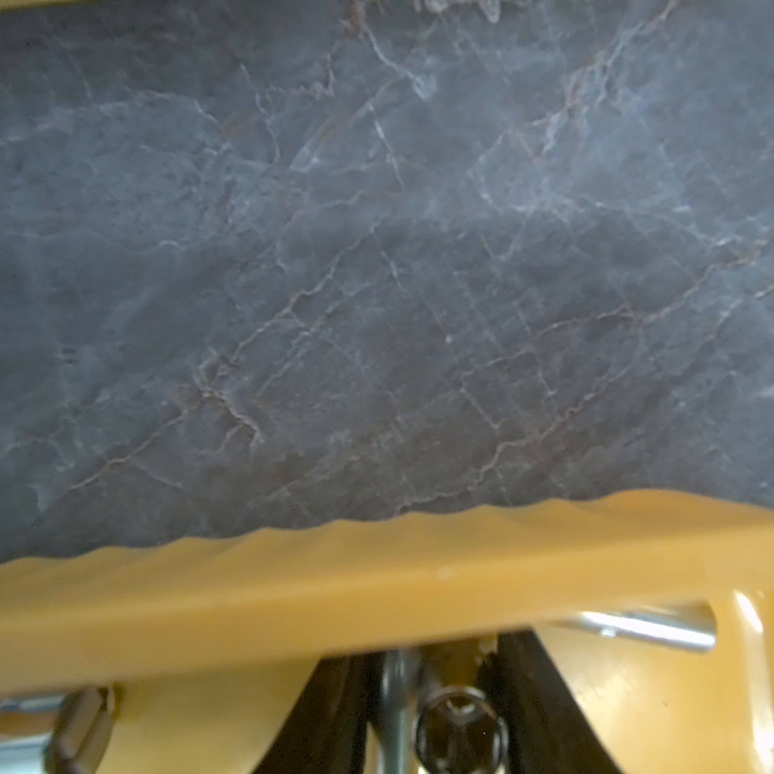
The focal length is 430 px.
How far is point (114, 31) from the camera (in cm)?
9.8
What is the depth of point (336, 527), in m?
0.101
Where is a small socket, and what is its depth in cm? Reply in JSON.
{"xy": [459, 733], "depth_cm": 7.2}
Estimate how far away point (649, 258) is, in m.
0.109
